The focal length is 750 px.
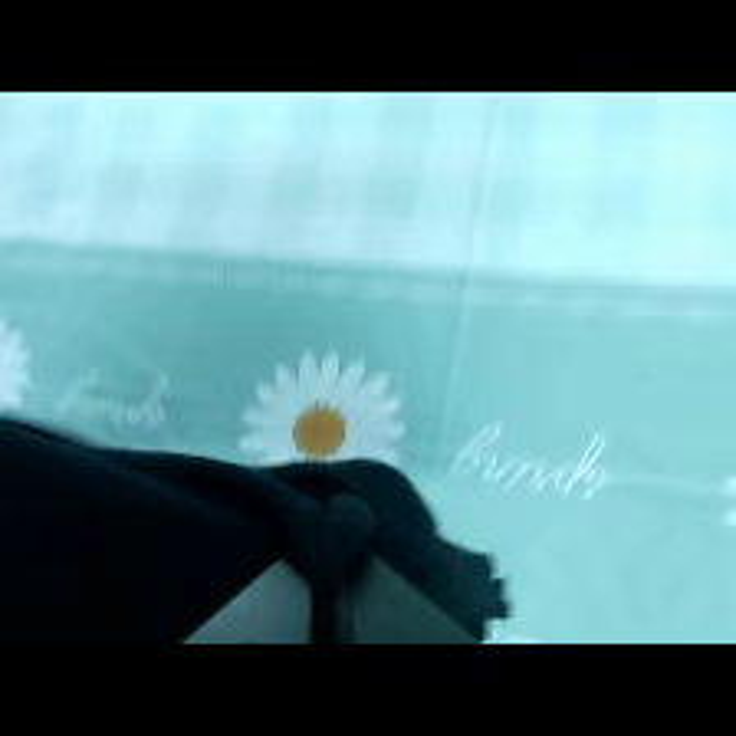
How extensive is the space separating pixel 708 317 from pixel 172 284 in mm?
385

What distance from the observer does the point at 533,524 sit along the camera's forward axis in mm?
478

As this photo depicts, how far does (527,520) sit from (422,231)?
8.73 inches

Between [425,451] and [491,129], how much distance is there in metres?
0.25

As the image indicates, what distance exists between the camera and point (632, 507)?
46.1 cm

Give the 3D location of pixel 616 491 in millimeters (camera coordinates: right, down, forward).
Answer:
(184, 51, 468)

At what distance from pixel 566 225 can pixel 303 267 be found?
0.19 meters

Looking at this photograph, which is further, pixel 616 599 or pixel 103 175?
pixel 103 175

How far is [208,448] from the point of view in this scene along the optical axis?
0.55 m

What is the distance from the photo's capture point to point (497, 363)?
50.7 centimetres

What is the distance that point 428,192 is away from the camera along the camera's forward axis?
560 mm

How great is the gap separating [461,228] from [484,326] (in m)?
0.08

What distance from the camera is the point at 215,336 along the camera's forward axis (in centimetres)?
57.5

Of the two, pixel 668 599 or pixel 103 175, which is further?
pixel 103 175

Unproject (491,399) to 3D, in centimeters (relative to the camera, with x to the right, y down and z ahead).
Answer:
(11.4, -0.6, 49.9)

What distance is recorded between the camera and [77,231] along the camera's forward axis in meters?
0.64

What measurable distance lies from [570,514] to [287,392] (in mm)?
210

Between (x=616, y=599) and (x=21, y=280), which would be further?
(x=21, y=280)

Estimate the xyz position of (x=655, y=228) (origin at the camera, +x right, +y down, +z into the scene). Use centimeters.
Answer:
(22.5, -12.1, 50.6)

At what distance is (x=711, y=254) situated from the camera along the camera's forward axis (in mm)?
490

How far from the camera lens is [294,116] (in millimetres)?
610
